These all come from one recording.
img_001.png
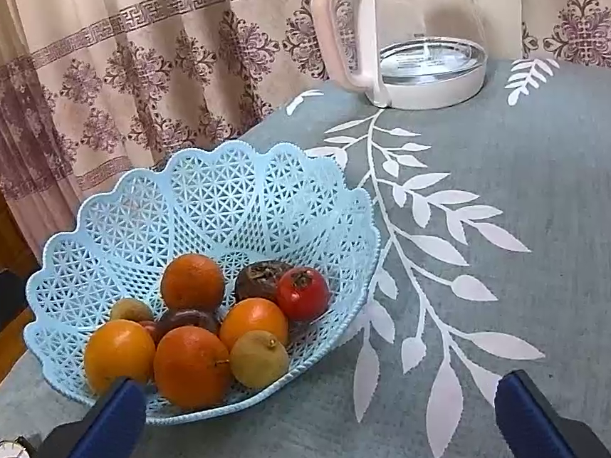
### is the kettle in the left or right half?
right

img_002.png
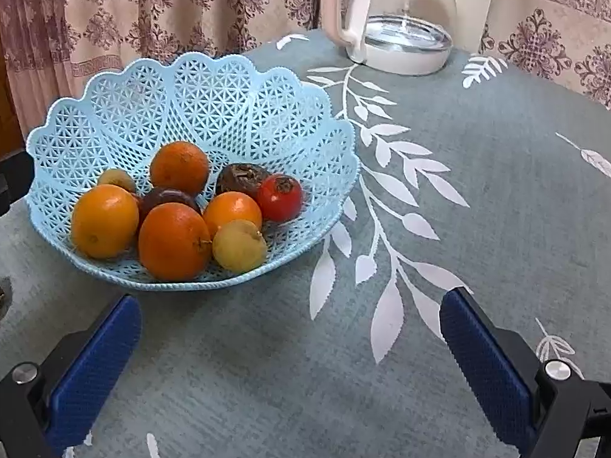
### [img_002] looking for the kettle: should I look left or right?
right

